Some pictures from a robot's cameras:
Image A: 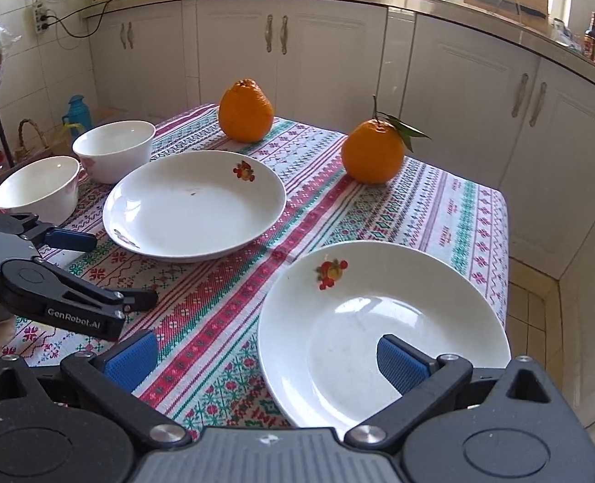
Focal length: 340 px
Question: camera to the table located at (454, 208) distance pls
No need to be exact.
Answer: 39 cm

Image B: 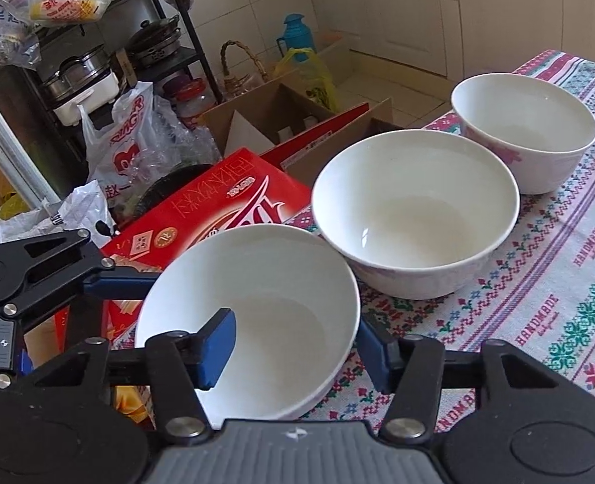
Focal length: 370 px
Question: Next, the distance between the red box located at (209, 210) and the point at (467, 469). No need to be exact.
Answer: 51 cm

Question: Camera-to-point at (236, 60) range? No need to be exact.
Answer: 137 cm

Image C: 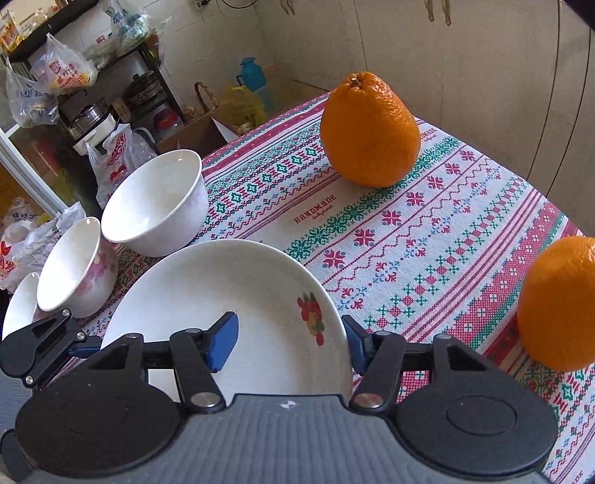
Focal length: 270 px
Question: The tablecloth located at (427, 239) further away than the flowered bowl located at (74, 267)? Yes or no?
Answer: no

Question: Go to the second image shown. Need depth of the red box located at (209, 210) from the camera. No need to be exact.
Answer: 52 cm

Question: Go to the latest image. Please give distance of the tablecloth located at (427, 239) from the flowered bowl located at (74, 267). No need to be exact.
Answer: 35 cm

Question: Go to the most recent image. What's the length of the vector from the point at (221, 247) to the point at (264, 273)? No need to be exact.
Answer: 3 cm

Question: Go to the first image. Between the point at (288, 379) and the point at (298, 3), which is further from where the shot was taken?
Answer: the point at (298, 3)

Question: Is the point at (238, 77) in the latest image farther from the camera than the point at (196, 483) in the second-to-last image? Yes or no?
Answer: yes

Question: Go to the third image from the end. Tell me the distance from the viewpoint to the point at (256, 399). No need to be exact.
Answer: 20 cm

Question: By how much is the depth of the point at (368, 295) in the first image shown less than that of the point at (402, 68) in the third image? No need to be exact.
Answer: 49 cm

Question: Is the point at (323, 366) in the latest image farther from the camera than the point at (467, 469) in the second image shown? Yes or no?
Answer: yes

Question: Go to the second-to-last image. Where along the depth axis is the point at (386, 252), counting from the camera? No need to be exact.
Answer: 22 cm

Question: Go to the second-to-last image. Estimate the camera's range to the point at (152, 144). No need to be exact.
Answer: 99 cm

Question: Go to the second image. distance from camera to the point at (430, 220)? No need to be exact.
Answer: 22 cm

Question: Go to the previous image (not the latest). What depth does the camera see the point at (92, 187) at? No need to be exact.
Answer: 63 cm

